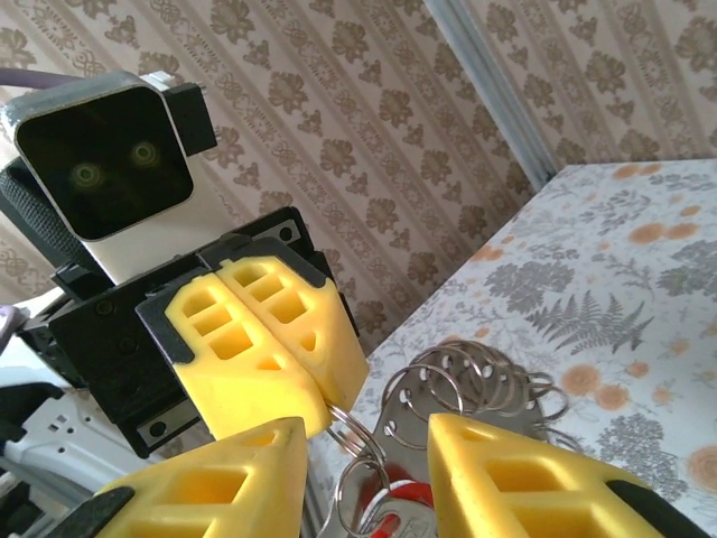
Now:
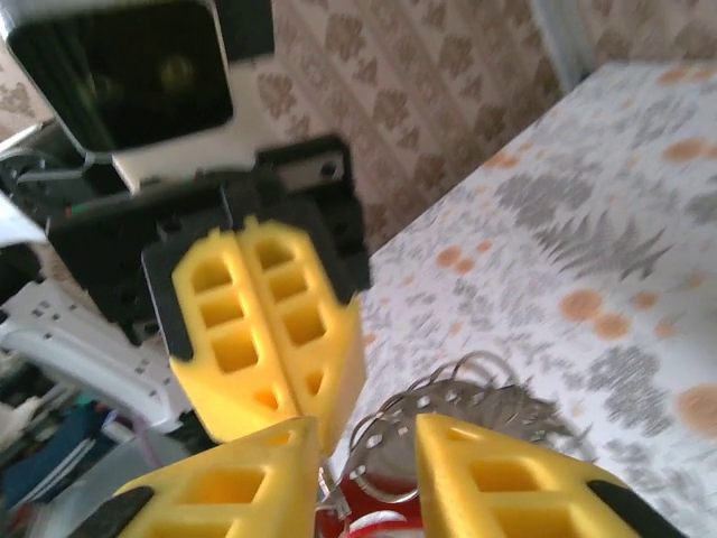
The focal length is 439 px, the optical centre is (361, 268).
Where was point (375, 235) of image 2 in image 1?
[375, 331]
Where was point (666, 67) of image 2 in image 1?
[617, 166]
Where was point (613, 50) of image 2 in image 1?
[570, 155]
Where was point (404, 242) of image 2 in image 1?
[405, 335]
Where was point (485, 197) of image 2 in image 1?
[477, 287]
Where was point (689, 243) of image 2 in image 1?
[668, 314]
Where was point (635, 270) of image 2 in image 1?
[625, 342]
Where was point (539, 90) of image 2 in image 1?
[512, 190]
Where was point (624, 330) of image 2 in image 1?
[625, 399]
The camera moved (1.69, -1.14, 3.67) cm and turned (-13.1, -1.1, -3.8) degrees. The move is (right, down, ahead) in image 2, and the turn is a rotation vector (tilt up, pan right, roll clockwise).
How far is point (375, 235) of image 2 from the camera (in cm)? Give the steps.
In image 1: (375, 331)
Lens distortion: small
With the camera's turn undone = (375, 331) rotated by (13.1, 1.1, 3.8) degrees = (382, 231)
Shift in x = 382 - 375 = 7 px, too small to triangulate
Estimated depth ≈ 83.4 cm
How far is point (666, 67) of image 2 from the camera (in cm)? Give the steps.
In image 1: (617, 166)
Lens distortion: small
With the camera's turn undone = (617, 166) rotated by (13.1, 1.1, 3.8) degrees = (660, 70)
Shift in x = 660 - 666 = -6 px, too small to triangulate
Estimated depth ≈ 63.4 cm
